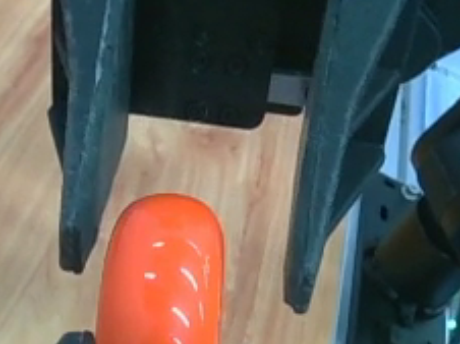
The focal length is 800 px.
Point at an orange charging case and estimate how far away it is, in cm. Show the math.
Pixel: (159, 302)
Endpoints: (97, 324), (220, 335)
Size in pixels = √((220 - 97)² + (335 - 324)²) = 123 px
Physical size ≈ 1.9 cm
Distance = focal length × physical size / size in pixels = 800 × 1.9 / 123 = 12.4 cm
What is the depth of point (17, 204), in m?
0.479
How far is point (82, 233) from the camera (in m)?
0.163
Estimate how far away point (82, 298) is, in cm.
45.8
